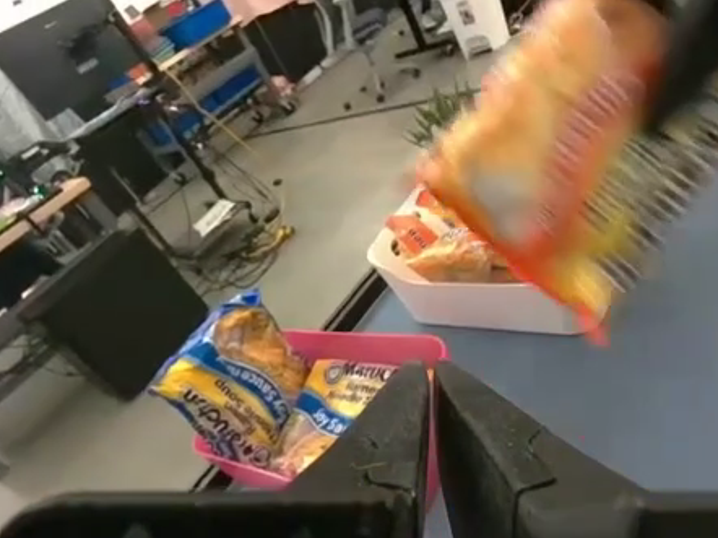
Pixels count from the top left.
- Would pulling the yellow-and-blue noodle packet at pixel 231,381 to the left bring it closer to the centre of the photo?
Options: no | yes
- no
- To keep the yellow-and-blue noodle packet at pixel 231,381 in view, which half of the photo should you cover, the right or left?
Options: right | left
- right
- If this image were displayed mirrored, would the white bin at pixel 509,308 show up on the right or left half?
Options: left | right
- left
